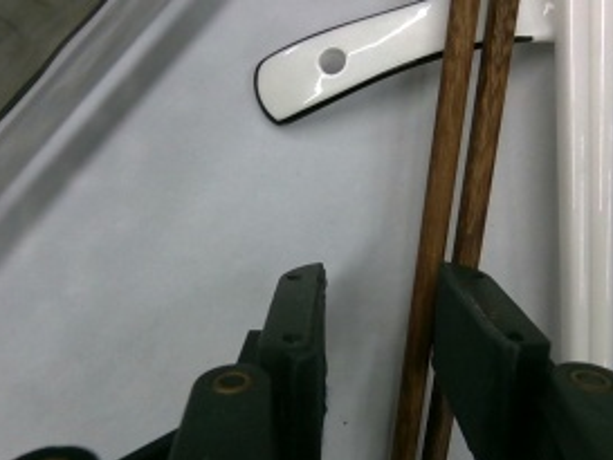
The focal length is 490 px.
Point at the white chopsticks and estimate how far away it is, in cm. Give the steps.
Location: (587, 169)
Edges: (560, 182), (611, 182)
Span in the image = 611 − 560 = 51 px
Actual span ≈ 1.2 cm
Depth = focal length × actual span ÷ span in the image = 490 × 1.2 ÷ 51 = 11.5 cm
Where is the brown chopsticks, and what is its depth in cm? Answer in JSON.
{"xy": [436, 223], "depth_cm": 10.2}
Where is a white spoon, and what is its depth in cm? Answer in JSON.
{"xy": [360, 61], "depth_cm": 11.6}
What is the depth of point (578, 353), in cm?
12.3
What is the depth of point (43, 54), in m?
0.115
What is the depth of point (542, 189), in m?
0.128
